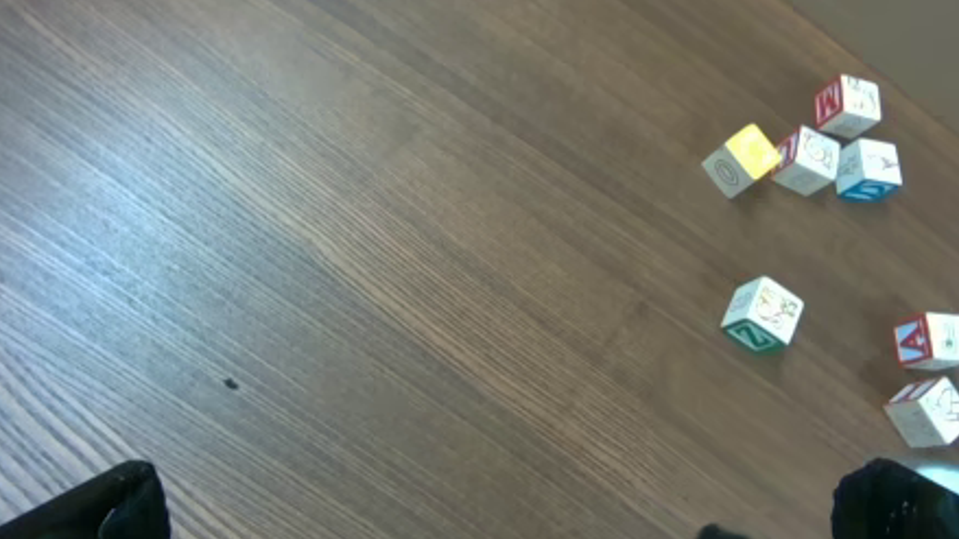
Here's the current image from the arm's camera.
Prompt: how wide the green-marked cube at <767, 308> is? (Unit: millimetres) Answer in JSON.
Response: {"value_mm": 39}

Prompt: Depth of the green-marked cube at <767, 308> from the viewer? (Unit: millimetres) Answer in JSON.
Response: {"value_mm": 404}

